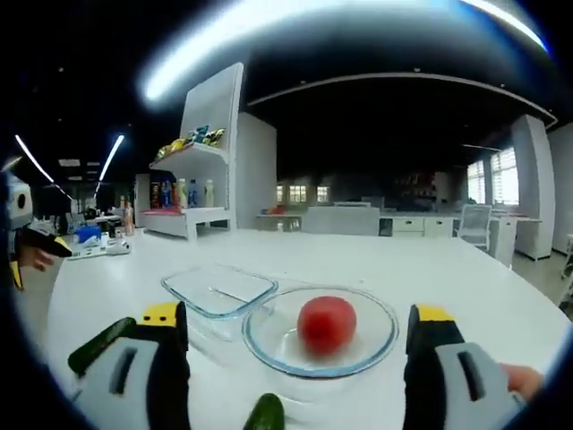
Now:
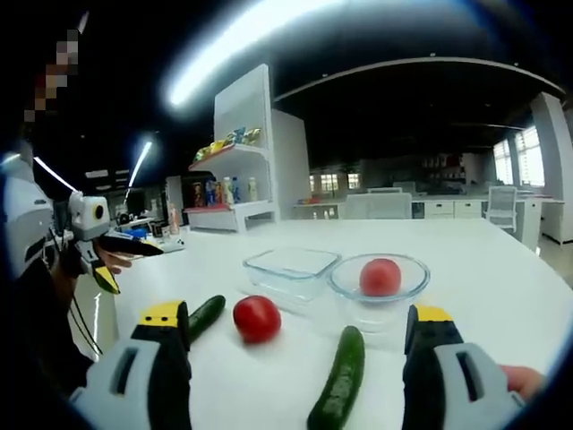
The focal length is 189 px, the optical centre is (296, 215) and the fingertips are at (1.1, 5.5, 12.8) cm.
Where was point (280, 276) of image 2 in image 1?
[195, 309]
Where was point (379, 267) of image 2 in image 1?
[325, 310]
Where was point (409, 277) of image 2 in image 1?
[366, 328]
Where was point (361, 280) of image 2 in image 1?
[299, 324]
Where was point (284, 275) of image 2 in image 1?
[199, 309]
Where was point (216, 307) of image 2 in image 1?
[122, 333]
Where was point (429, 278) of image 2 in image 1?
[397, 332]
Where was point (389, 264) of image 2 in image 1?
[341, 307]
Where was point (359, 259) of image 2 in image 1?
[301, 292]
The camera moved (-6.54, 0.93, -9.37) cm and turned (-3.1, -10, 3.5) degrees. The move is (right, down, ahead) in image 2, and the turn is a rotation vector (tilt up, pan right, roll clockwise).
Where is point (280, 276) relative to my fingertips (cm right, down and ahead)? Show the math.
In image 1: (195, 309)
Lens distortion: too large to triangulate
Depth ≈ 31.8 cm
Right of the camera ≈ -2.7 cm
Down from the camera ≈ 10.6 cm
From the fingertips = (right, down, depth) - fingertips = (-2.7, 10.6, 31.8) - (1.1, 5.5, 12.8) = (-3.8, 5.1, 19.0) cm
Between the fingers? no
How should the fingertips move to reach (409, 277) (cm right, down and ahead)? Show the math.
In image 1: (366, 328)
Lens distortion: too large to triangulate
Depth ≈ 27.3 cm
Right of the camera ≈ 19.8 cm
Down from the camera ≈ 10.7 cm
From the fingertips = (right, down, depth) - fingertips = (19.8, 10.7, 27.3) - (1.1, 5.5, 12.8) = (18.7, 5.2, 14.5) cm
Between the fingers? no
